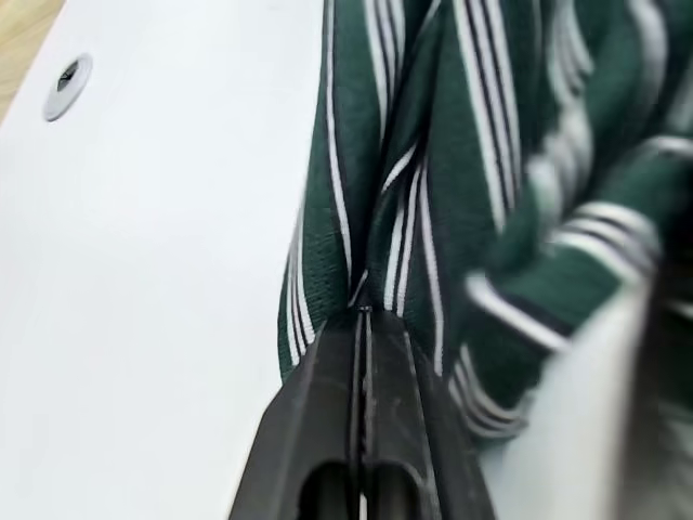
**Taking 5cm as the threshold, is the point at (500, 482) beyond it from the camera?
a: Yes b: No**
a

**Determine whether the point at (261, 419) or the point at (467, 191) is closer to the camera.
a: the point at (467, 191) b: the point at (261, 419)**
b

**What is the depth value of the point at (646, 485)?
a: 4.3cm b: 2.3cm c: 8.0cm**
c

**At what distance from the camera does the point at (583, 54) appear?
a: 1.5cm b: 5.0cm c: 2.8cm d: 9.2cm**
d

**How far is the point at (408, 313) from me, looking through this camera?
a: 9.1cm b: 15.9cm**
a

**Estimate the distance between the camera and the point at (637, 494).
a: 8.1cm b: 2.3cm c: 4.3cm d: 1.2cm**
a

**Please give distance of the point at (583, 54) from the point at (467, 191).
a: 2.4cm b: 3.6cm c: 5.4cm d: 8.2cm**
c

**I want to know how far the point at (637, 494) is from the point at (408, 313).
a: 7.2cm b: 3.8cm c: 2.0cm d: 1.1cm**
a

